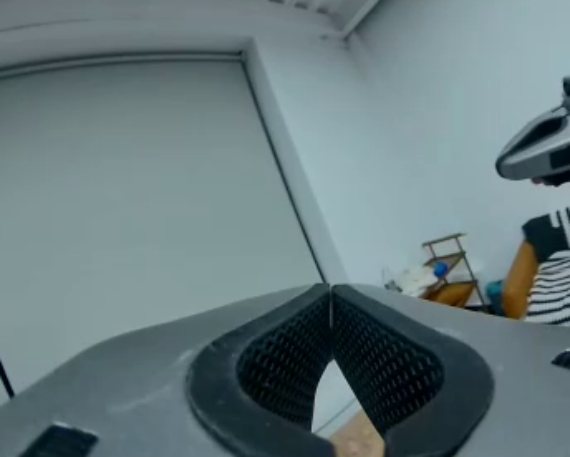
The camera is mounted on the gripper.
From where this photo was taken, how far away is the point at (386,239)? I need it in m. Round it. Digits only. 1.6
From where this photo was taken, how far away is the point at (365,279)? I need it in m. Round it. Digits only. 1.4
From where this photo was taken, how far away is the point at (237,226)? I need it in m. Round it. Digits only. 1.4
